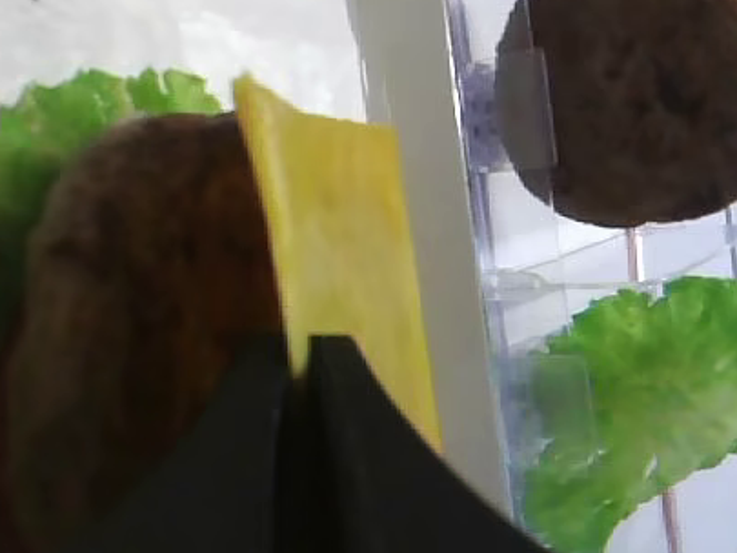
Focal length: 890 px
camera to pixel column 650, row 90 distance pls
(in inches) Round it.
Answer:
11 in.
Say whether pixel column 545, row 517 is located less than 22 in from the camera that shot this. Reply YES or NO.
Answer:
YES.
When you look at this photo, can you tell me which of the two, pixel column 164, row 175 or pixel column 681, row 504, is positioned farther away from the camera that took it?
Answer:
Pixel column 681, row 504.
